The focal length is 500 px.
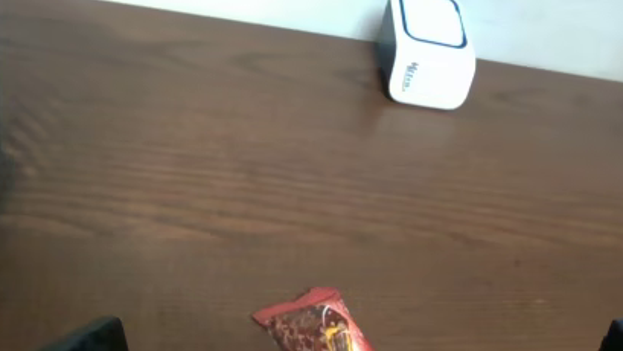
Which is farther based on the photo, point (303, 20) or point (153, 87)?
point (303, 20)

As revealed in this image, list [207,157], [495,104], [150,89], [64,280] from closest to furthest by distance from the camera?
[64,280] < [207,157] < [150,89] < [495,104]

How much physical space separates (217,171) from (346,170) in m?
0.103

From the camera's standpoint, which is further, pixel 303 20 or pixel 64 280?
pixel 303 20

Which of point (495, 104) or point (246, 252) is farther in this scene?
point (495, 104)

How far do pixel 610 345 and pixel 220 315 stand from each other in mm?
225

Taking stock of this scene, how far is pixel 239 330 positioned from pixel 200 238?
7.1 centimetres

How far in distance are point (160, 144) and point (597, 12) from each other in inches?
23.45

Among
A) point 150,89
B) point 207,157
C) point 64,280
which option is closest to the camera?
point 64,280

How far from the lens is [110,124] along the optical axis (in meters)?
0.391

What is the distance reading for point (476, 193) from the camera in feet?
1.365

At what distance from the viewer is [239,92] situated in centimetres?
46.4

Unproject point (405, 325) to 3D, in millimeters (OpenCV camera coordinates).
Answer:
(58, 91, 296)

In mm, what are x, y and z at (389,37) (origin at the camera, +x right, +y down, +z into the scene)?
(84, -147, 522)

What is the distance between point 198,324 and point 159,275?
0.133ft

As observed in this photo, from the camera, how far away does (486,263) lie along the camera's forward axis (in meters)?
0.351

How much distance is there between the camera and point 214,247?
1.036 ft

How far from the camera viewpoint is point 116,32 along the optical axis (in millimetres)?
507

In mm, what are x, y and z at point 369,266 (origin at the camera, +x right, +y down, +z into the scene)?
(39, 60, 328)

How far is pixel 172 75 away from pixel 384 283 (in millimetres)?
277

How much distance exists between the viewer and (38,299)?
0.878 feet

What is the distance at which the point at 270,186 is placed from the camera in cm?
37.1

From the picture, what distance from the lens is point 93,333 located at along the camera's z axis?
90 mm
